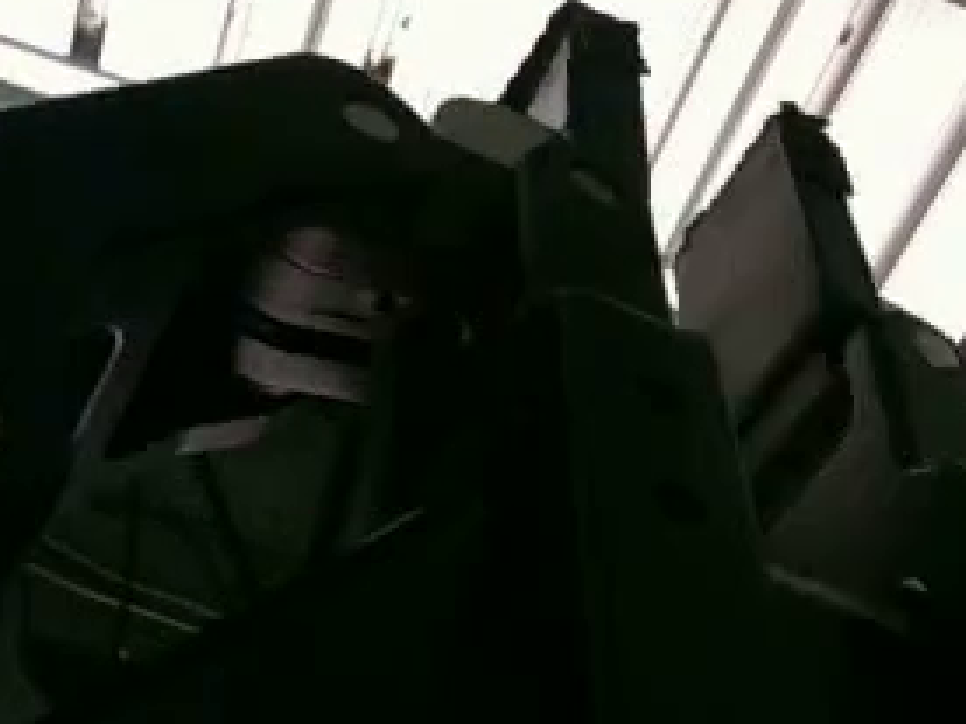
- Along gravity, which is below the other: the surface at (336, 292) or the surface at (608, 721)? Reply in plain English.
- The one that's lower is the surface at (336, 292).
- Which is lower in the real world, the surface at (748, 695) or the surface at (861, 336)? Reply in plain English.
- The one that's lower is the surface at (861, 336).
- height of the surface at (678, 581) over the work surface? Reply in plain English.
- Relative to the work surface, the height of the surface at (678, 581) is 30.1 cm.
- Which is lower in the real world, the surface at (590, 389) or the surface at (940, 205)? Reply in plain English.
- The one that's lower is the surface at (940, 205).
